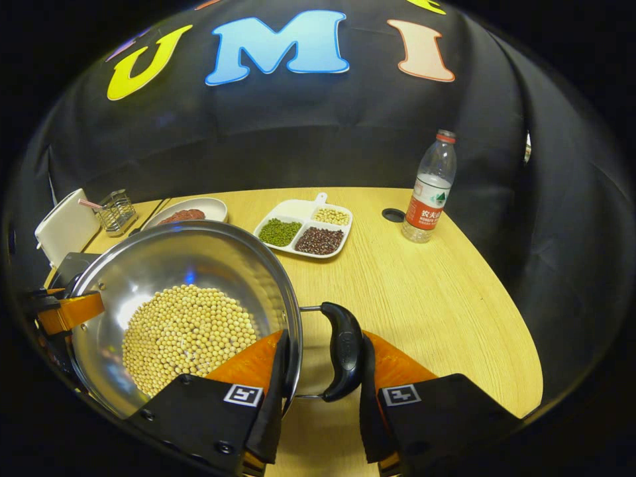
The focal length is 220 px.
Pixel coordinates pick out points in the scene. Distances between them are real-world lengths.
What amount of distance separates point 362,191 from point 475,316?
43.7 cm

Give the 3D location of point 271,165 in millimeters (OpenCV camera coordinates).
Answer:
(-122, -215, 518)

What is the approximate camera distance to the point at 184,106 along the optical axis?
368 mm

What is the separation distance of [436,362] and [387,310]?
106mm

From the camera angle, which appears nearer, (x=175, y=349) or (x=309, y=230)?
(x=175, y=349)

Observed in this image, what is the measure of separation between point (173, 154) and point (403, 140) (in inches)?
25.02

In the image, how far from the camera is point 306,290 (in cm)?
28.6

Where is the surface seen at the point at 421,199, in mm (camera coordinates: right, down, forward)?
(173, -76, 324)

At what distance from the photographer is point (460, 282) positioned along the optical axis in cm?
28.8

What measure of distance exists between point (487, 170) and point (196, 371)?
0.89m

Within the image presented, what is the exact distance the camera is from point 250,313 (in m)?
0.20

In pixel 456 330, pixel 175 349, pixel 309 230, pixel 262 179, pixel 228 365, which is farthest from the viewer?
pixel 262 179

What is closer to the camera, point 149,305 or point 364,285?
point 149,305

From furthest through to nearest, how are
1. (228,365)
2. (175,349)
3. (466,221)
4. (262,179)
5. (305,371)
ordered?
(466,221), (262,179), (305,371), (175,349), (228,365)

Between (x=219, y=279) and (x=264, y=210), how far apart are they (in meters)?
0.27

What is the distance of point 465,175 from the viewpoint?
537mm

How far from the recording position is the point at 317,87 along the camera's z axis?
38.9 cm

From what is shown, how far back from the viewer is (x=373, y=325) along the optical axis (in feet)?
0.78

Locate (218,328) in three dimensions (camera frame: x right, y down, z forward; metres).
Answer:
(-0.103, 0.105, 0.183)

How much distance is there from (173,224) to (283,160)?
1.233 ft

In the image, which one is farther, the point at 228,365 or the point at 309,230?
the point at 309,230

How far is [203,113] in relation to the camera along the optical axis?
0.40 metres

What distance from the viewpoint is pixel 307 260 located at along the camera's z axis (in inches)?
13.20
